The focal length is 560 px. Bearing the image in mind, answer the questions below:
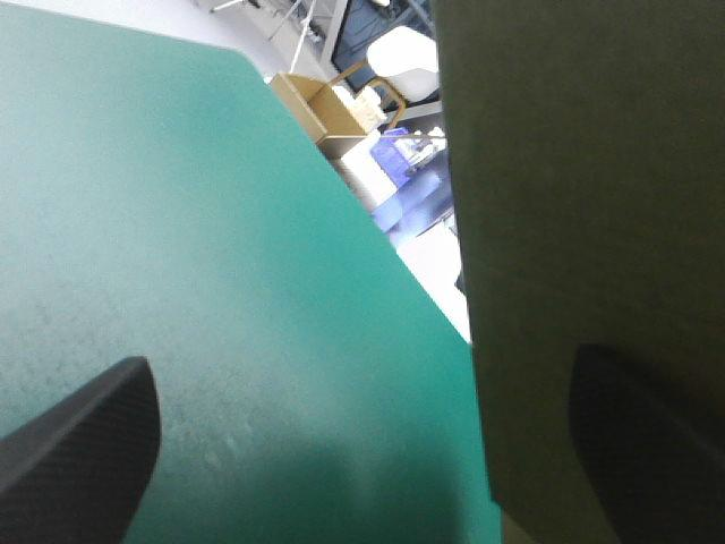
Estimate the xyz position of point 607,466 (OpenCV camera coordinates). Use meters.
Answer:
(0.046, 0.041, 0.105)

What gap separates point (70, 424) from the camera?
0.089 m

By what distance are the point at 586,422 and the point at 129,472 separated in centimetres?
8.9

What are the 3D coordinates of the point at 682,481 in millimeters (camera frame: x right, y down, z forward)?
(47, 35, 83)

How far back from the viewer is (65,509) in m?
0.085

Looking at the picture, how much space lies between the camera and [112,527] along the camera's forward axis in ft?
0.329

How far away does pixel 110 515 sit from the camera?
0.326 ft

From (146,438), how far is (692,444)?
0.097 metres

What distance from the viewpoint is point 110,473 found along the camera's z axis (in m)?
0.099

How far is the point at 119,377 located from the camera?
10.5cm

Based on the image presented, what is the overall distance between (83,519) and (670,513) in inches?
3.61

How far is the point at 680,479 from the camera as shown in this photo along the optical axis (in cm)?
8.3

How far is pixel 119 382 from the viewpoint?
0.338 feet

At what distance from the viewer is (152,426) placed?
4.60 inches

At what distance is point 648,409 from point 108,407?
0.090m

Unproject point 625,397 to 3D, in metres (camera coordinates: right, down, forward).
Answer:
(0.046, 0.026, 0.097)
